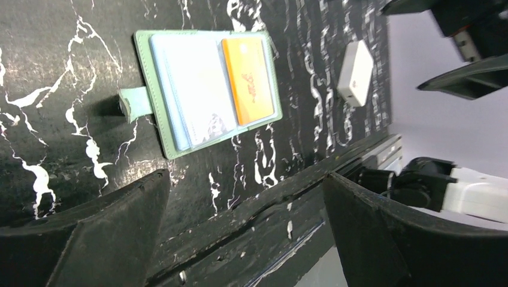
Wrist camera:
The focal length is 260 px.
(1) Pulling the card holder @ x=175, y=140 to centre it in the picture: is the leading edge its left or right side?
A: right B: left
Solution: A
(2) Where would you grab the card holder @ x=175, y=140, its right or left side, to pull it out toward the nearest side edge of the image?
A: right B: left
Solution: B
